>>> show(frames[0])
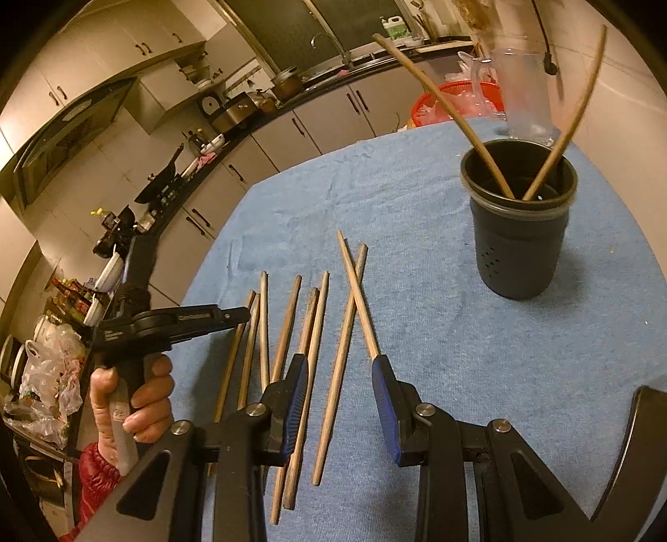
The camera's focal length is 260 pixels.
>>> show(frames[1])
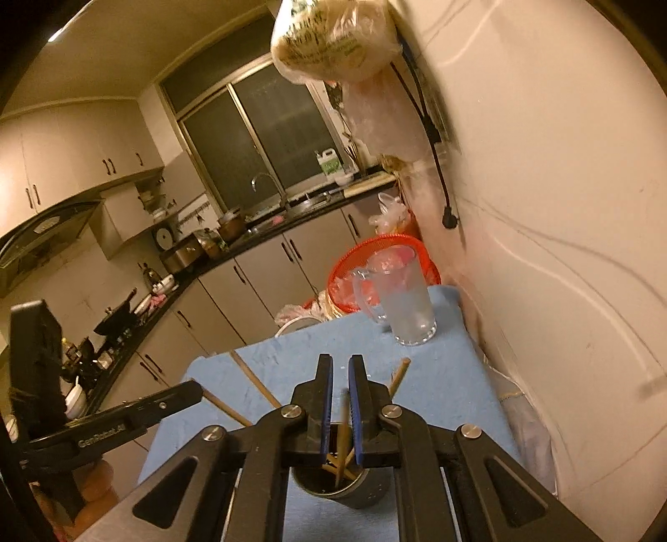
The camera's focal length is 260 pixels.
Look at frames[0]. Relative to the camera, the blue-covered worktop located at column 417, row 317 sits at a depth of 20.2 cm.
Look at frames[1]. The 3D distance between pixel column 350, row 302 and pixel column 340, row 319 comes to 14.1 cm.
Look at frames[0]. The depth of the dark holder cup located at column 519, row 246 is 12.5 cm.
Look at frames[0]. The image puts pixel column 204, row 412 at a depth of 24.8 cm.
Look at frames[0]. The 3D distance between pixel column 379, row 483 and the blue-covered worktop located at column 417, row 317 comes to 13.3 cm.
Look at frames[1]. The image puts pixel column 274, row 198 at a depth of 191.9 cm.
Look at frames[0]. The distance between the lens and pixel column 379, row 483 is 14.1 cm.
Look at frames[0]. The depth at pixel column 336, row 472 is 15.8 cm.
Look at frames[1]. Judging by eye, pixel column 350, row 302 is 68.5 cm from the camera.
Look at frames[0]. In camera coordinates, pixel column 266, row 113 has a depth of 127.8 cm.
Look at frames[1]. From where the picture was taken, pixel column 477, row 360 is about 32.9 cm away.
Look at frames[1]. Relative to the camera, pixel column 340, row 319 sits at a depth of 55.1 cm.
